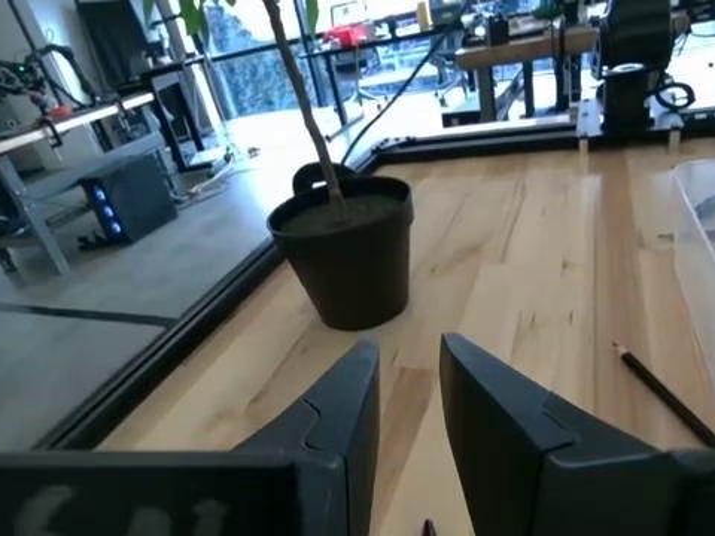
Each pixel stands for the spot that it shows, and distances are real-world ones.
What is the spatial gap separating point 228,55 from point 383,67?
158.2 cm

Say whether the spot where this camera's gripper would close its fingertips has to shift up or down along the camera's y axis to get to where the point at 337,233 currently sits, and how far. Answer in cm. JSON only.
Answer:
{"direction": "up", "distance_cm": 4.5}

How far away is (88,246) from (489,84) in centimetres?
294.9

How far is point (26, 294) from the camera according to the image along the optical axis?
9.552 feet

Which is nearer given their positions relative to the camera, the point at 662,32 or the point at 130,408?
the point at 130,408

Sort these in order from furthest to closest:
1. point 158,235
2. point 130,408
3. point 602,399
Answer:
point 158,235
point 130,408
point 602,399

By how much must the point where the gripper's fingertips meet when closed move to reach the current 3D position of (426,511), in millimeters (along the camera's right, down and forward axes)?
(25, 108, 141)

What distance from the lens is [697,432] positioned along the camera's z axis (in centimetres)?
25.3

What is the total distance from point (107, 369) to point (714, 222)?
2101 millimetres

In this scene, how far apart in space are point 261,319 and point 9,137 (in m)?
2.922

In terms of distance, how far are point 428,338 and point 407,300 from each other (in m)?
0.060

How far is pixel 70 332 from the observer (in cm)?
233.0

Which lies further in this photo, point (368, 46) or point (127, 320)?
point (368, 46)

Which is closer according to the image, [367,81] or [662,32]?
[662,32]

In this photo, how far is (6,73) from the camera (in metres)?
2.926

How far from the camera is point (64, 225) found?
142.38 inches

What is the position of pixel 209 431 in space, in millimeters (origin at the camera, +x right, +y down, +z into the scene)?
(-104, 115, 338)

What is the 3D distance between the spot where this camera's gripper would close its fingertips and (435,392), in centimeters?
22.9

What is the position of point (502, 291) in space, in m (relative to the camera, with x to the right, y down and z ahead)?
(0.125, 0.020, 0.414)

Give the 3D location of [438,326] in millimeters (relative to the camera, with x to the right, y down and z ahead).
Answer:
(65, 47, 388)

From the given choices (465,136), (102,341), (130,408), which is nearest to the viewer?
(130,408)

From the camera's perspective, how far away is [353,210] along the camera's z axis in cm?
41.7

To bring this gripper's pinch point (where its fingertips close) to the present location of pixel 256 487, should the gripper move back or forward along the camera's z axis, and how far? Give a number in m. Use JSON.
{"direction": "back", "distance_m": 0.074}

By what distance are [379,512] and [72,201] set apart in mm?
3811

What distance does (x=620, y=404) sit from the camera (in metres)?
0.283

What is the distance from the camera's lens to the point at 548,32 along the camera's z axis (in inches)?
72.44

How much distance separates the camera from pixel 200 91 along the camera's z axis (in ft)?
15.034
